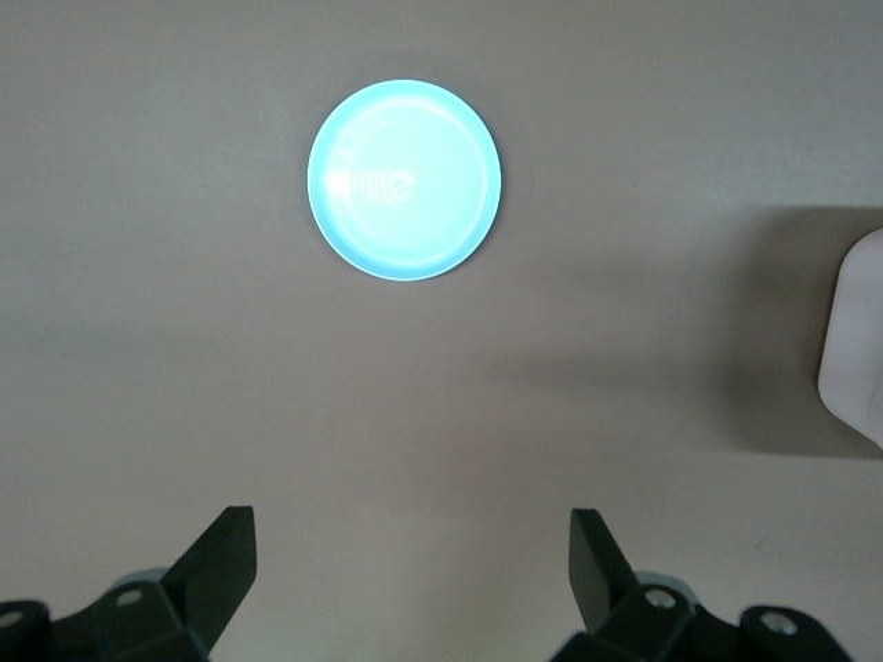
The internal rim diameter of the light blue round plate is 17.3 centimetres.
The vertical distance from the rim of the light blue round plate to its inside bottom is 1.1 centimetres.
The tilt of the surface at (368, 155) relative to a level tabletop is 2 degrees.
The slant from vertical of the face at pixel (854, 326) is 5 degrees.
